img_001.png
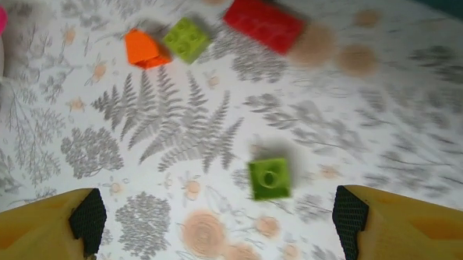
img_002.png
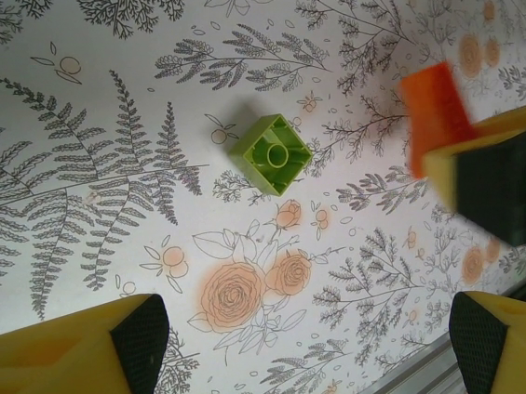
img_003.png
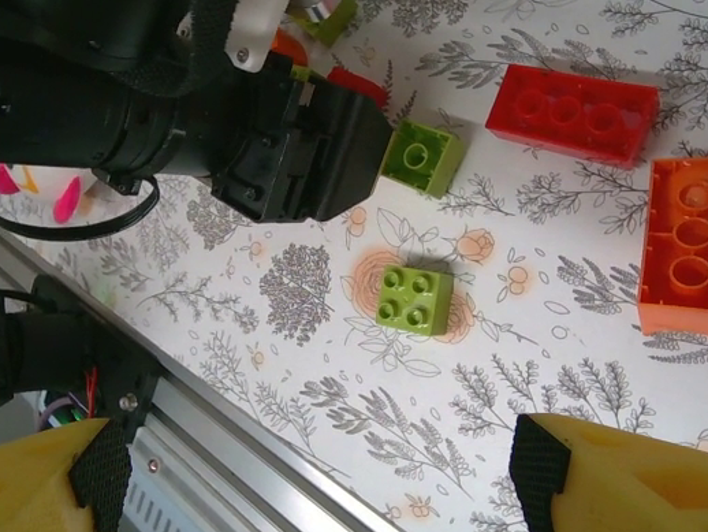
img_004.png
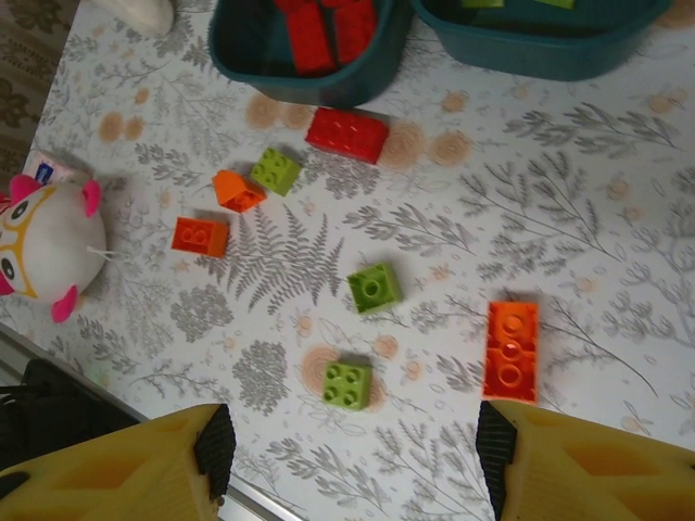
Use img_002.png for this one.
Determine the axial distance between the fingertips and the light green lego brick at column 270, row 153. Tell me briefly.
Approx. 110 mm.
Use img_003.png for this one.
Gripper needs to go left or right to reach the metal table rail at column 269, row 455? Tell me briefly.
I'm going with left.
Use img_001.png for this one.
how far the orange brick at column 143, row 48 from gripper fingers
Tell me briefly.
approx 206 mm
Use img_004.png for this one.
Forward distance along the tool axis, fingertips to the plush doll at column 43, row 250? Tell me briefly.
294 mm more.
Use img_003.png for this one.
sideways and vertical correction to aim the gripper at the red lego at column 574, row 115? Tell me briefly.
Go 113 mm right and 22 mm up.
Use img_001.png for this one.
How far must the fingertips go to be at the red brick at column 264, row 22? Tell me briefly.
Around 197 mm, I'd say.
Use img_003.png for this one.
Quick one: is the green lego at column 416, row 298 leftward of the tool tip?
nope
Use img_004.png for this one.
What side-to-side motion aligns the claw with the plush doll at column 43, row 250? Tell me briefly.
It comes to 288 mm left.
